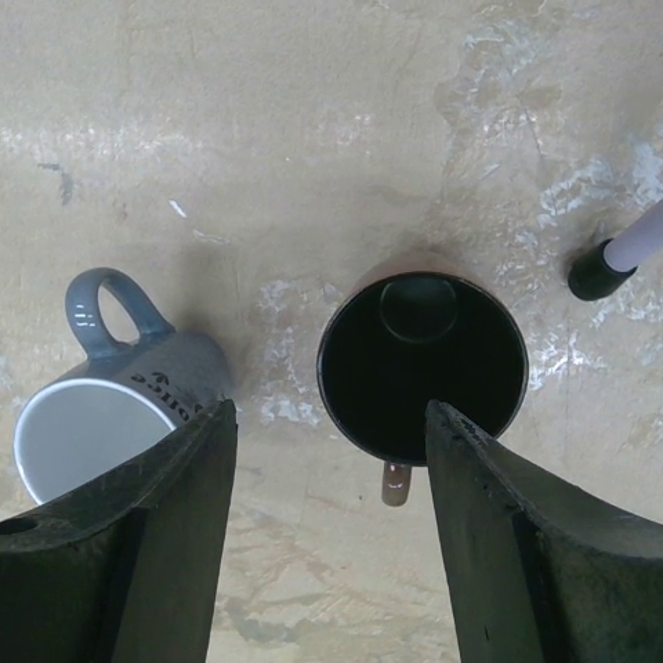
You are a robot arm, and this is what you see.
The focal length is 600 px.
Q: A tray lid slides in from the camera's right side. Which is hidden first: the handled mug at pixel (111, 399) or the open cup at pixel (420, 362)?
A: the open cup
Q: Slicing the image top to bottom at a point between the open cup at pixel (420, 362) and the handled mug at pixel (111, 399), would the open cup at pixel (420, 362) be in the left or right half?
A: right
